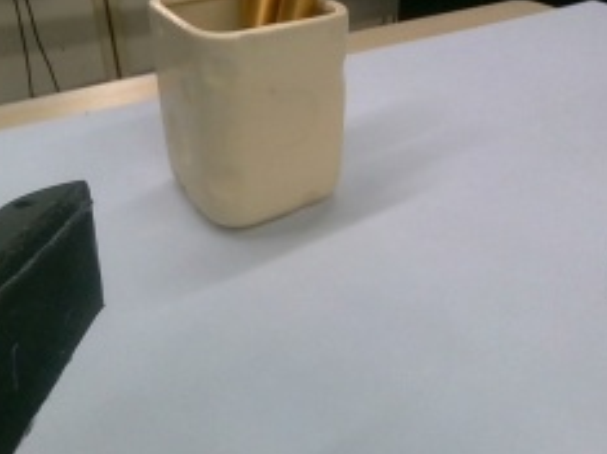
Would you mind estimating how wide the cup at [251, 81] is?

9.4 centimeters

